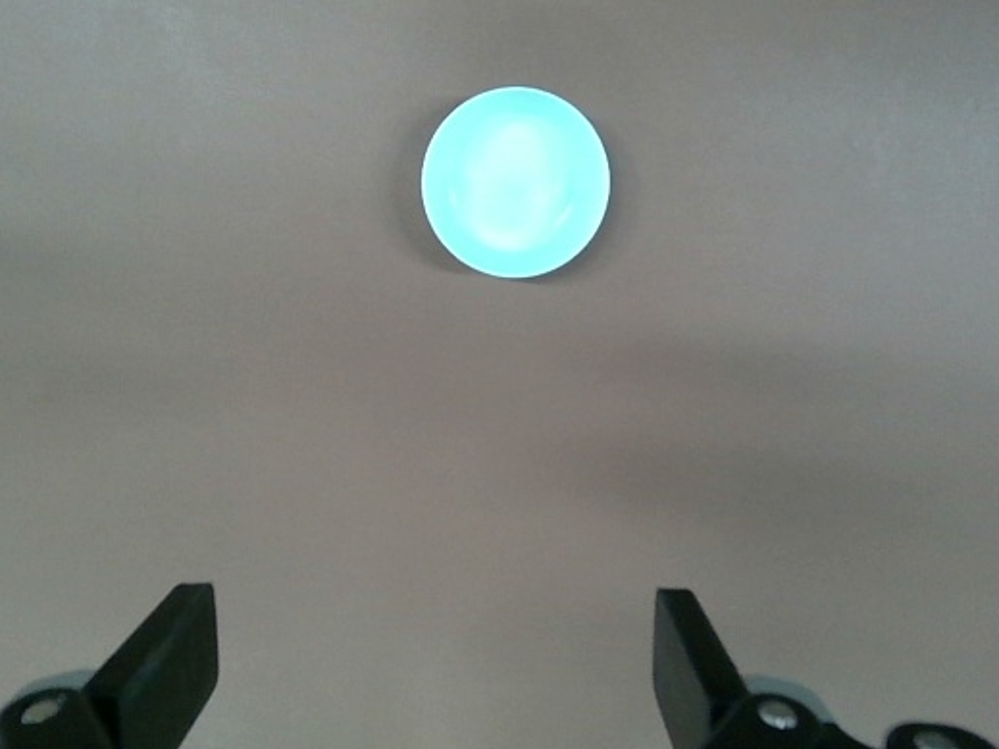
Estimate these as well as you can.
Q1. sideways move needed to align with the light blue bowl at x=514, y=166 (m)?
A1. 0.030 right

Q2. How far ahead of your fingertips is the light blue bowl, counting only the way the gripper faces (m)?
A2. 0.360

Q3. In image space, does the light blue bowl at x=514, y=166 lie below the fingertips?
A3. no

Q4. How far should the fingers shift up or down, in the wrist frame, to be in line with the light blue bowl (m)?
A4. 0.133 up

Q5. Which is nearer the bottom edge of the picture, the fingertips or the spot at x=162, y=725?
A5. the spot at x=162, y=725

